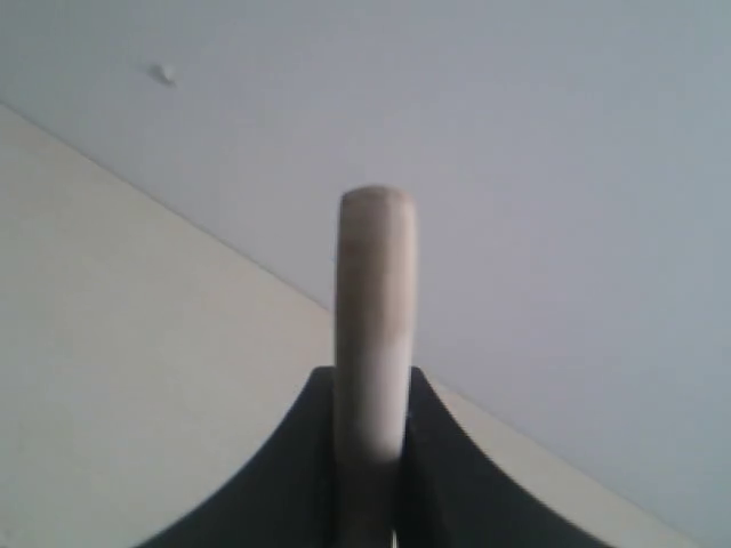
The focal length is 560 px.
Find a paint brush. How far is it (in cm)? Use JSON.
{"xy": [376, 287], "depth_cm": 7.4}
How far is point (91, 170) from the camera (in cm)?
56.7
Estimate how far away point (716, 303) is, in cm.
52.0
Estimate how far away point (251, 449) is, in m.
0.438
